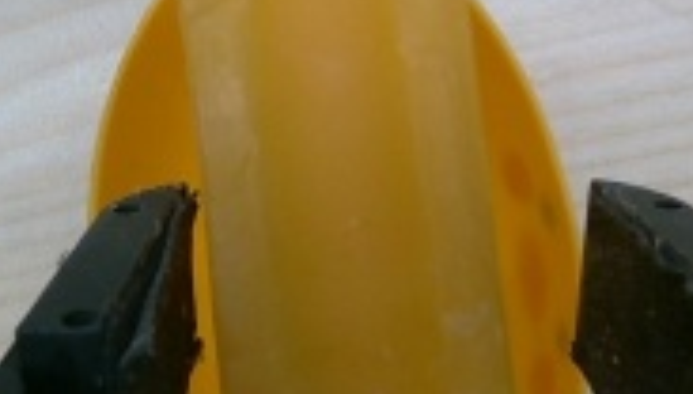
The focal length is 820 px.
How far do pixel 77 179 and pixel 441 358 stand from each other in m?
0.123

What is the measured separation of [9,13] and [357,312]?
0.448 ft

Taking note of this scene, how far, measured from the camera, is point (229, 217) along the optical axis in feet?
0.277

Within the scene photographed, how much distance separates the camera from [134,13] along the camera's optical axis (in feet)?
0.601

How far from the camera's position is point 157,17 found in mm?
133

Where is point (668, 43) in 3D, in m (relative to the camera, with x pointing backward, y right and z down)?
(-0.187, 0.073, -0.035)

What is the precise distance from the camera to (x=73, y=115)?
0.182 m

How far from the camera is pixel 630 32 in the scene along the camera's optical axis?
18.7 cm

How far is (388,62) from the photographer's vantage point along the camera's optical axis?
0.273ft

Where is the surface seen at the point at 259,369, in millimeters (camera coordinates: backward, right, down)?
(-84, -9, 18)

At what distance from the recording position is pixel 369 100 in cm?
8.3

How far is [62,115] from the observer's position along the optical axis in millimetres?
182

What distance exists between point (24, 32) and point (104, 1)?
0.063 feet

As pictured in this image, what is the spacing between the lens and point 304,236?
8.3cm

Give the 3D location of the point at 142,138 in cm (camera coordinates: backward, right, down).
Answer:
(-13.2, -3.3, -1.0)
